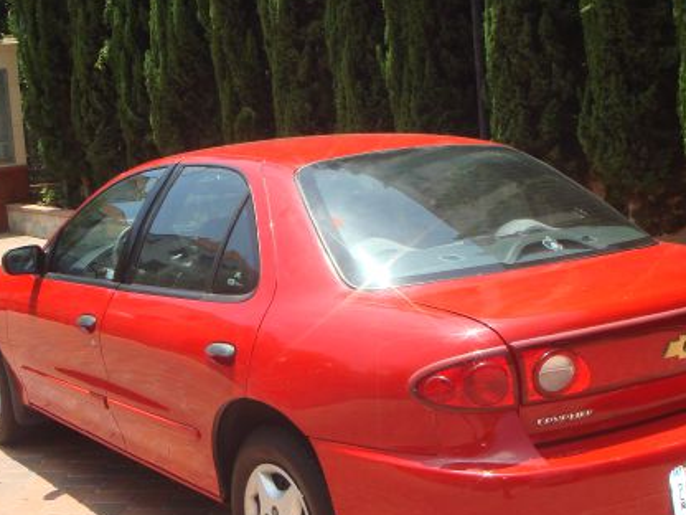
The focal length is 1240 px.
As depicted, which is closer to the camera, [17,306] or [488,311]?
[488,311]

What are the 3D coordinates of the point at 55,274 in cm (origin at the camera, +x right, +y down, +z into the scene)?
(-132, 8, 564)

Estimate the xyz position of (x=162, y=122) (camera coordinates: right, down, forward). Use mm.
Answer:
(-2028, -1508, 13895)

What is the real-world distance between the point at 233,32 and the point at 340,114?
7.71ft

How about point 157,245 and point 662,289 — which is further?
point 157,245

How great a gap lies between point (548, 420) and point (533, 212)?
3.99 feet

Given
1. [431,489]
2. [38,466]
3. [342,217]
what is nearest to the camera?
[431,489]

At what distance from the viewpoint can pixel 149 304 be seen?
4748mm

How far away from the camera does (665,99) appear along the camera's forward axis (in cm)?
864

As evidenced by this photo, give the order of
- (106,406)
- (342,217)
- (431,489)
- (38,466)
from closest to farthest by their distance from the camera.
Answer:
(431,489)
(342,217)
(106,406)
(38,466)

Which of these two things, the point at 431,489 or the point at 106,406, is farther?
the point at 106,406

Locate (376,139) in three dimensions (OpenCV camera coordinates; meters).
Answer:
(0.14, -0.48, 5.01)

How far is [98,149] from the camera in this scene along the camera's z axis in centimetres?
1541

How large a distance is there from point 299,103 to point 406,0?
80.6 inches

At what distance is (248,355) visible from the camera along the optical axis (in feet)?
13.3

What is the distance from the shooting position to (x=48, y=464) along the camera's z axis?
6116 millimetres

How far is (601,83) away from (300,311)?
5156 mm

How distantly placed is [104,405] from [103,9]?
10.9 meters

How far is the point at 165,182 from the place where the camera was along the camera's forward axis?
5160 millimetres

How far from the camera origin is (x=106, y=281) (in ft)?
16.9

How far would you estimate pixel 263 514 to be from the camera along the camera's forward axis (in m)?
4.10

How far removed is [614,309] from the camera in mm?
3646

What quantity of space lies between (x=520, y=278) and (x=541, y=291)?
0.63ft
